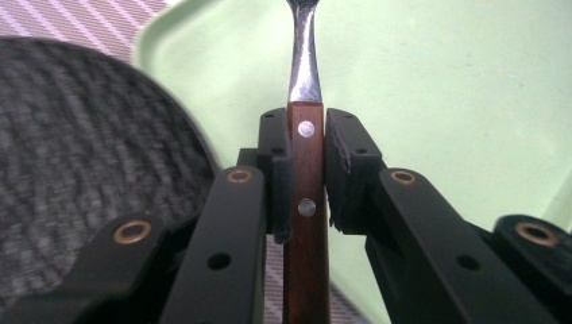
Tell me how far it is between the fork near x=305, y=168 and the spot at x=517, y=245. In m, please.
Approximately 0.058 m.
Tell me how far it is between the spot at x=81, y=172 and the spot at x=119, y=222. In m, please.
Approximately 0.106 m.
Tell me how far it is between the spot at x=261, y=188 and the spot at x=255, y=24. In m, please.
Approximately 0.156 m.
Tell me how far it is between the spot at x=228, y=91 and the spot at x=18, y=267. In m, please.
Approximately 0.138 m.
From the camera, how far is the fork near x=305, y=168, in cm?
Approximately 9.9 cm.
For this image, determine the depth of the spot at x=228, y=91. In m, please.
Approximately 0.180 m.
